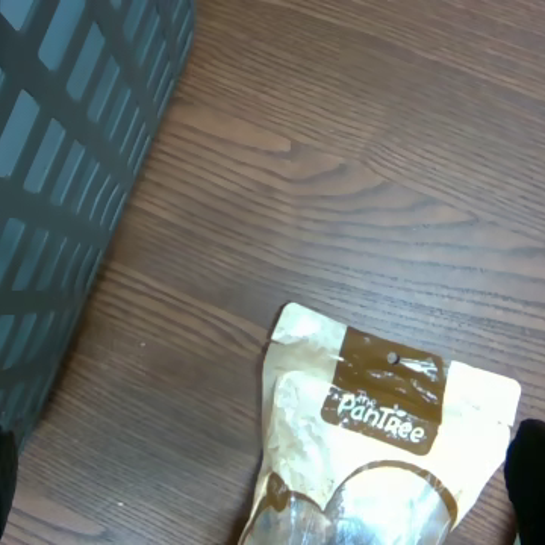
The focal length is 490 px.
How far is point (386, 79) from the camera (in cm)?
33.2
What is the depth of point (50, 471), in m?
0.326
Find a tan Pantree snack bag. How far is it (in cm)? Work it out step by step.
Pixel: (388, 418)
Opposite edges: (262, 422), (488, 479)
Apparent size = sqrt((488 - 262)^2 + (479 - 422)^2) = 233 px
Actual size ≈ 14.3 cm
Distance = focal length * actual size / apparent size = 490 * 14.3 / 233 = 30.1 cm
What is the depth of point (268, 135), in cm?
33.3
